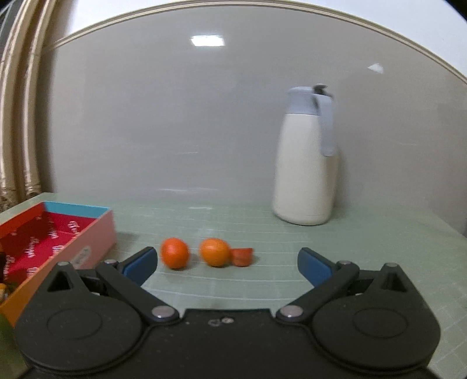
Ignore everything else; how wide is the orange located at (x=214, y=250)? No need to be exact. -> ~4 centimeters.
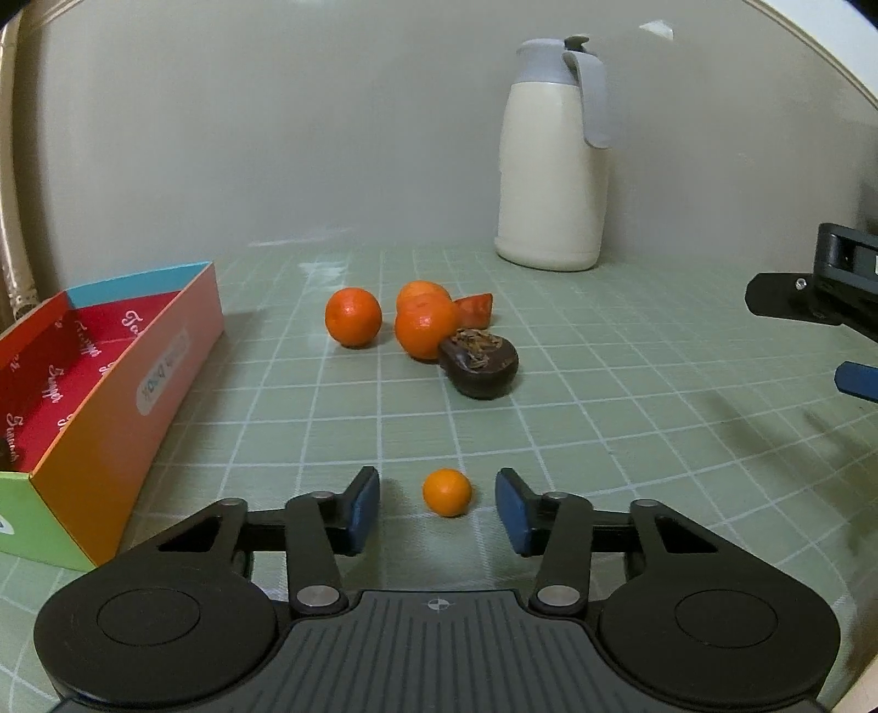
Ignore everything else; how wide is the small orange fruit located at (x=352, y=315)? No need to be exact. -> ~4 centimeters.
